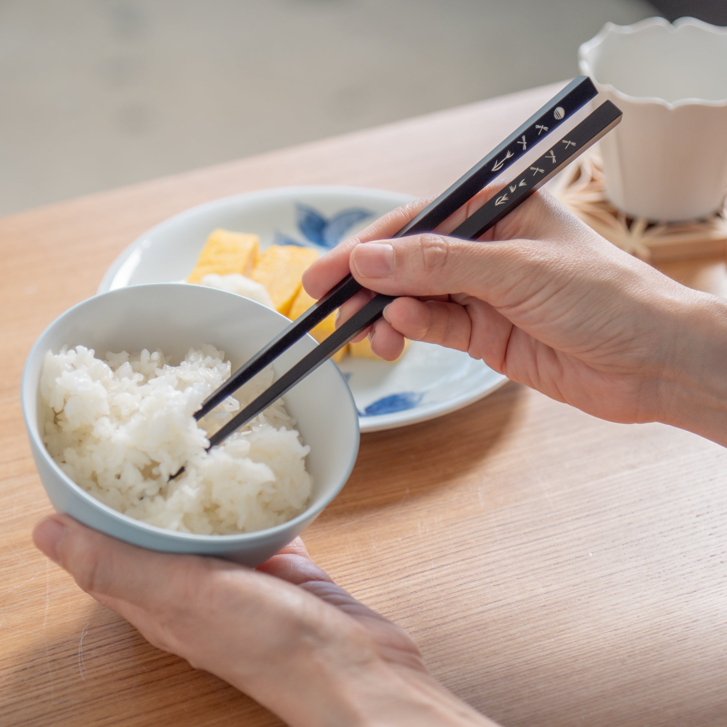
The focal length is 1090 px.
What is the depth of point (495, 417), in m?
0.490
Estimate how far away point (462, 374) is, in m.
0.520
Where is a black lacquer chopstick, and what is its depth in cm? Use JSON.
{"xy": [465, 232], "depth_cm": 41.6}
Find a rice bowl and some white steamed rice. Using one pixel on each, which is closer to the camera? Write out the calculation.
Rice bowl: pixel (175, 338), depth ≈ 41.1 cm
White steamed rice: pixel (165, 437), depth ≈ 36.8 cm
Comparison: 36.8 < 41.1
Closer to the camera: white steamed rice
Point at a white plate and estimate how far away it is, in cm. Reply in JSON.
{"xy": [319, 229], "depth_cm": 59.6}
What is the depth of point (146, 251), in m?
0.549
